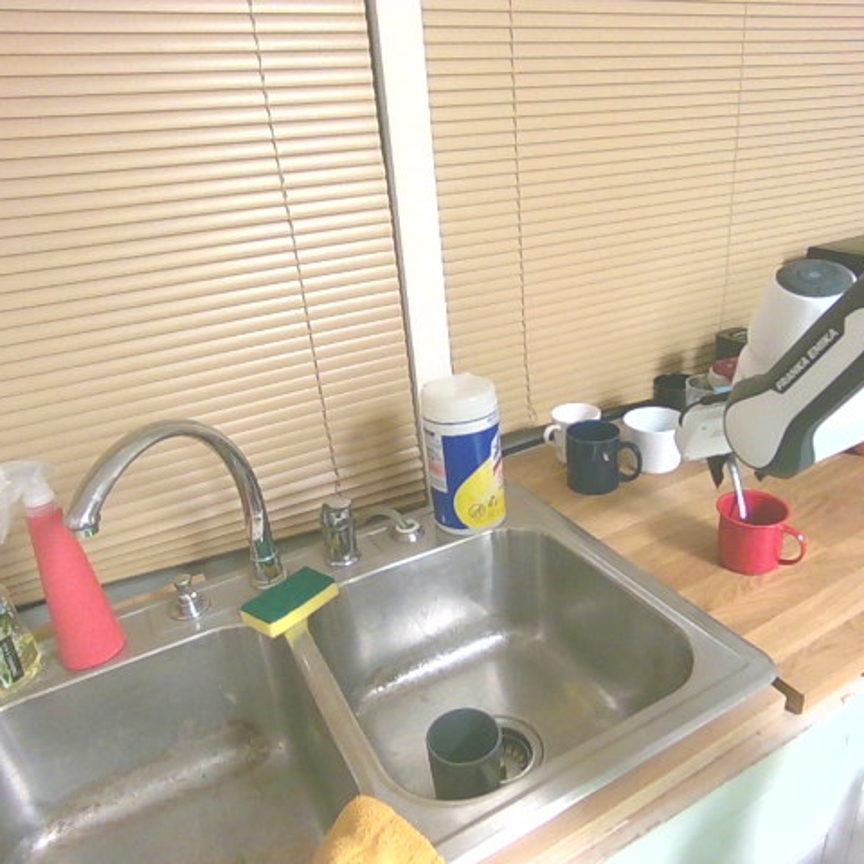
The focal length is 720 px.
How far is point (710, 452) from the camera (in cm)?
85.1
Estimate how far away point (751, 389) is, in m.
0.65
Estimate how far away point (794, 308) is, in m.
0.67
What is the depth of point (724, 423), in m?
0.81
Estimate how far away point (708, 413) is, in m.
0.81
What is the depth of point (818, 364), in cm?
56.5
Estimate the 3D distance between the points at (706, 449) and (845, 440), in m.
0.21
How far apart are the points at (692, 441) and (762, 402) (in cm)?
20.0
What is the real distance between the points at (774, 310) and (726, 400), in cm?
13.9
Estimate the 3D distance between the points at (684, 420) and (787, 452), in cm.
19.7
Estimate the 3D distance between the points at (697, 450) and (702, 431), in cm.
3.8
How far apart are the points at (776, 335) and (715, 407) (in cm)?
13.1
